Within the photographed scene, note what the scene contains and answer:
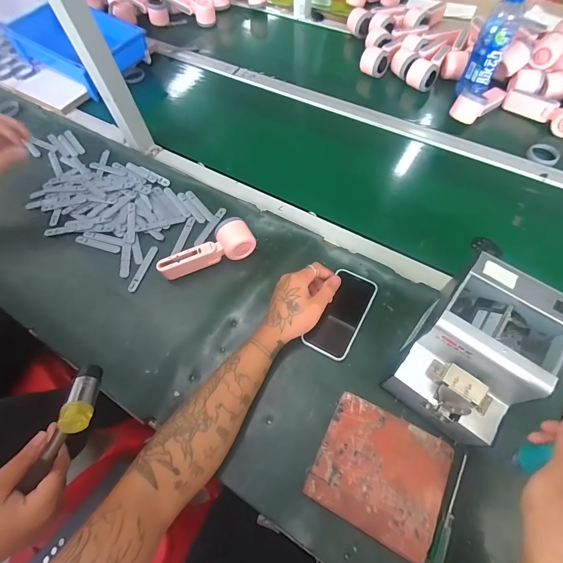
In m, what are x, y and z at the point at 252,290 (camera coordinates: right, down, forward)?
(-0.050, 0.016, 0.539)

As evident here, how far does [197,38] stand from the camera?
979 millimetres

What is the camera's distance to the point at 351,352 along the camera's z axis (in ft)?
1.56

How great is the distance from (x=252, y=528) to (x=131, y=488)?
0.29 m

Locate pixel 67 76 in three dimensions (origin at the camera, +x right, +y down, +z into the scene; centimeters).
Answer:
(-55.6, -53.2, 81.3)

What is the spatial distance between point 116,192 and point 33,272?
0.714 ft

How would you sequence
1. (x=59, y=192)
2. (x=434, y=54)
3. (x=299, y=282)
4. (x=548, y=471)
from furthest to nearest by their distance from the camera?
(x=434, y=54) > (x=59, y=192) > (x=299, y=282) > (x=548, y=471)

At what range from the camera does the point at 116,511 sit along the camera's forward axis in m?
0.31

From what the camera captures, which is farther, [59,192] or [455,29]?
[455,29]

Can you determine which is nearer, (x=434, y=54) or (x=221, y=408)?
(x=221, y=408)

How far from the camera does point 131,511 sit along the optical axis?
1.033 ft

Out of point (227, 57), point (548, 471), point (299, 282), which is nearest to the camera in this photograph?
point (548, 471)

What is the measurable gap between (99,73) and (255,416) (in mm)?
640

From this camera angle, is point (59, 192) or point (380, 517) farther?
point (59, 192)

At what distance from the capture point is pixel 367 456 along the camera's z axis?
1.252 ft

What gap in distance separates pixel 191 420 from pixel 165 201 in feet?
1.40

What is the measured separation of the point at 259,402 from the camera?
458 mm

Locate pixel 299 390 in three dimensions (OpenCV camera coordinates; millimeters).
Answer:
(27, 161, 462)

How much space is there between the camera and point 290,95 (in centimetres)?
83.6

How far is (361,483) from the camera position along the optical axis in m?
0.37

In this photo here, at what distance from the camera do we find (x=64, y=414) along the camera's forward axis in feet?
0.87

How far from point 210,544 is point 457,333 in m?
0.50

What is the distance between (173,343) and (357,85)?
2.587 ft
